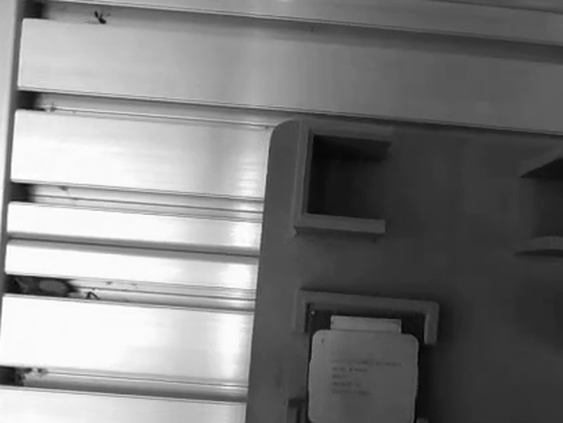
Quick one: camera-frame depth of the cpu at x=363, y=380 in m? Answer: 0.204
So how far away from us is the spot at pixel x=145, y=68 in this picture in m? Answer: 0.243
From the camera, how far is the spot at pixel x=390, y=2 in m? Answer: 0.238
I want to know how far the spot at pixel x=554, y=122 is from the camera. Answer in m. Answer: 0.228
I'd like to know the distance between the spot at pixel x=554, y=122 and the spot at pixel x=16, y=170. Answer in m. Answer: 0.234
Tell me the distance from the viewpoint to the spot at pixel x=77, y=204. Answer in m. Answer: 0.242
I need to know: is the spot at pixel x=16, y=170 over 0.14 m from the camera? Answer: yes
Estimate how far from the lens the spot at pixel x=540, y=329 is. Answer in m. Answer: 0.215
